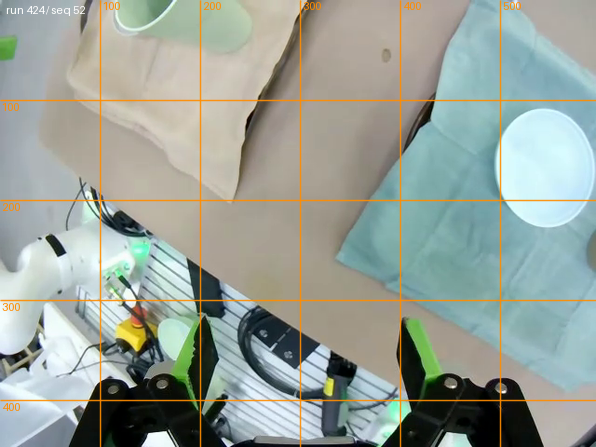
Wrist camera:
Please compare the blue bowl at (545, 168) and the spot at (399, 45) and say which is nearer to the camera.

the blue bowl at (545, 168)

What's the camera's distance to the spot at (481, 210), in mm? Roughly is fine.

329 millimetres

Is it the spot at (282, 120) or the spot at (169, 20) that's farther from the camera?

the spot at (282, 120)

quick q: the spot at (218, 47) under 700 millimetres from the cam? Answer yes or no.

yes

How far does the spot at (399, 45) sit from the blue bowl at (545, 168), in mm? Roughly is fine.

198 millimetres

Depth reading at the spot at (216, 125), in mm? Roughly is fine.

391 millimetres

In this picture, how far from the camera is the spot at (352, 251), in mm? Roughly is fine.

389 millimetres

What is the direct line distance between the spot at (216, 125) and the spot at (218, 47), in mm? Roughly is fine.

96 millimetres

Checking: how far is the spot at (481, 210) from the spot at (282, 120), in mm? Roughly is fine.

246 millimetres

